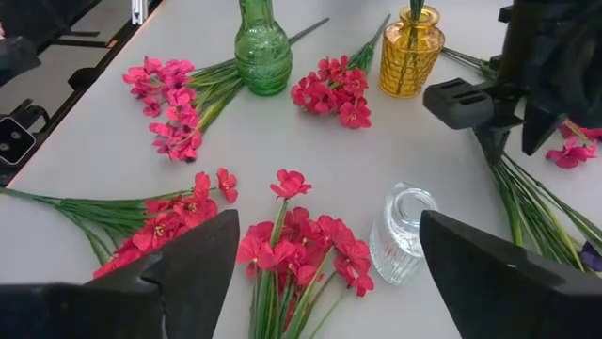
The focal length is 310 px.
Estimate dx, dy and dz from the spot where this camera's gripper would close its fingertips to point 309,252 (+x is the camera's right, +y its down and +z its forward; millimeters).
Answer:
(-4, 52, 155)

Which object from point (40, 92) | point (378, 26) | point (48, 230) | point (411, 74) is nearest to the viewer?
point (48, 230)

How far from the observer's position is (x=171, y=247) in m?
0.07

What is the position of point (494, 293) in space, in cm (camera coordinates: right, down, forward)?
(4.5, 2.8, 7.0)

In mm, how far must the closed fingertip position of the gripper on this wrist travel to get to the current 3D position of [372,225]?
183

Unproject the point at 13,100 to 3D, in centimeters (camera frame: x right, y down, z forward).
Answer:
(-164.8, -40.5, 172.5)

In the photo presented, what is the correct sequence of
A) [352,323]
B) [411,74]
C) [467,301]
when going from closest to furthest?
1. [467,301]
2. [352,323]
3. [411,74]

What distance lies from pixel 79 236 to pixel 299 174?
0.24m

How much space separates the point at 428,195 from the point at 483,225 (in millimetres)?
116

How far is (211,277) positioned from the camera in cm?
8.1

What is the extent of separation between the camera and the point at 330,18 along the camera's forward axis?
53.7 cm

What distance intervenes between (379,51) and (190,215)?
37.8 centimetres

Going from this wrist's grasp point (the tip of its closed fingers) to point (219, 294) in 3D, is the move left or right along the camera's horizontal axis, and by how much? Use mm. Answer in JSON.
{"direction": "left", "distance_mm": 35}

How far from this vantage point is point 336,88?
14.85 inches

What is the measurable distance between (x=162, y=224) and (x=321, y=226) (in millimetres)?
137

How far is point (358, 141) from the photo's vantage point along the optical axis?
1.212 feet

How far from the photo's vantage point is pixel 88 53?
197.0 cm

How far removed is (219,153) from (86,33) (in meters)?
2.46

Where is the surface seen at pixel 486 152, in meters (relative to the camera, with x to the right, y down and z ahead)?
(0.191, -0.020, 0.312)

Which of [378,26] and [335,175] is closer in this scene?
[335,175]

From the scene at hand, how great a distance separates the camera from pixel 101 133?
0.39 metres

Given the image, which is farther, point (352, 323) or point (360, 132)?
point (360, 132)

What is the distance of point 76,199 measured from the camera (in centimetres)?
31.8

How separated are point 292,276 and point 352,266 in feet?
0.17

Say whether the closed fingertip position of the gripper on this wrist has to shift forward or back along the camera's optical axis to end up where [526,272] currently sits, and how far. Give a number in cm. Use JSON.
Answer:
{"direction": "back", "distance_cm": 4.5}

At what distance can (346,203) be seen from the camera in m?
0.32

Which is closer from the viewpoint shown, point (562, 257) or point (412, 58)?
point (562, 257)
